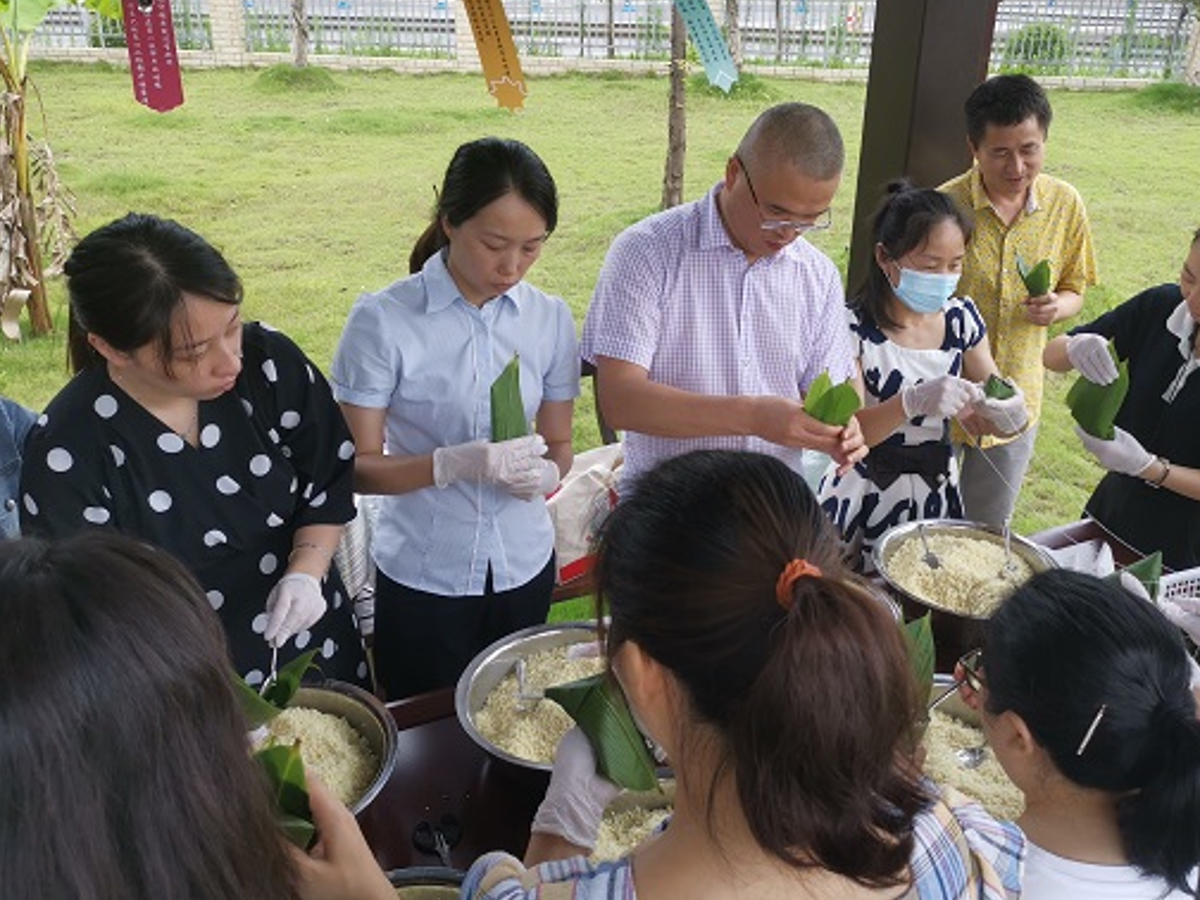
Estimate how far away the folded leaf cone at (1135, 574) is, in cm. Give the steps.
Endpoints: (1114, 573), (1161, 573)
True span ≈ 6.4 cm
Apparent span = 1161 − 1114 = 47 px
Focal length ≈ 1070 px
Distance from the camera = focal length × true span ÷ apparent span = 1070 × 6.4 ÷ 47 = 145.7 cm
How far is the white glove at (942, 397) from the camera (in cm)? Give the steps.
Endpoints: (902, 407), (981, 389)
True span ≈ 15.4 cm
Apparent span = √((981 − 902)² + (407 − 389)²) = 81 px
Distance from the camera = focal length × true span ÷ apparent span = 1070 × 15.4 ÷ 81 = 203.4 cm
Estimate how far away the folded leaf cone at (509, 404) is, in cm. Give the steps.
Endpoints: (510, 360), (521, 437)
True span ≈ 11.9 cm
Apparent span = √((521 − 510)² + (437 − 360)²) = 78 px
Distance from the camera = focal length × true span ÷ apparent span = 1070 × 11.9 ÷ 78 = 163.2 cm
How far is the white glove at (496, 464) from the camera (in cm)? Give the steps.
Endpoints: (432, 466), (545, 454)
True span ≈ 17.2 cm
Apparent span = √((545 − 432)² + (466 − 454)²) = 114 px
Distance from the camera = focal length × true span ÷ apparent span = 1070 × 17.2 ÷ 114 = 161.4 cm
